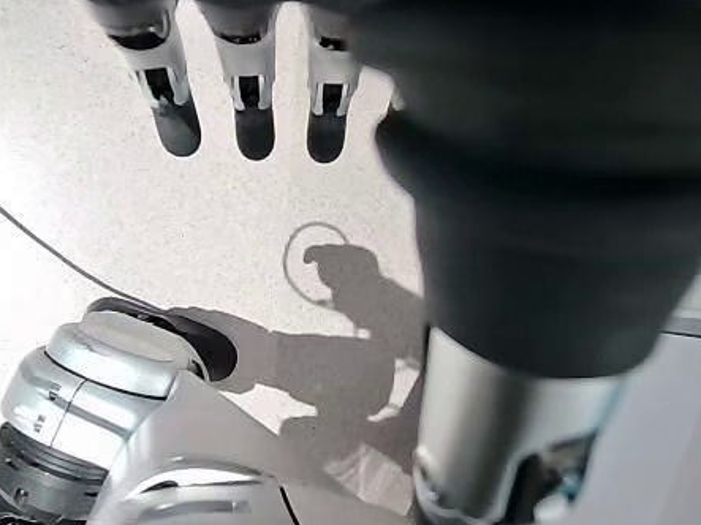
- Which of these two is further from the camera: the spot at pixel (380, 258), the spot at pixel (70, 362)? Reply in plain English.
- The spot at pixel (380, 258) lies farther out.
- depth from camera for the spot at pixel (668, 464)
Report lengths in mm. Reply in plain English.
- Its depth is about 561 millimeters.
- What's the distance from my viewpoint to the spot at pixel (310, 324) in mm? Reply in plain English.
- That's 713 millimeters.
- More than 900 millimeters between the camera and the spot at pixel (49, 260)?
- No
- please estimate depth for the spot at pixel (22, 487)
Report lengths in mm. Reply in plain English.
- It's 222 millimeters away.
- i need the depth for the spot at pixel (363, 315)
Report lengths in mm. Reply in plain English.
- Its depth is about 749 millimeters.
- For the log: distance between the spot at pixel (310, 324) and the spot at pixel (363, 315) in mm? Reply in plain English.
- Around 86 millimeters.
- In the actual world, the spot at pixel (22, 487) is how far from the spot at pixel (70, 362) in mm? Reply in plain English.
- Best guess: 65 millimeters.
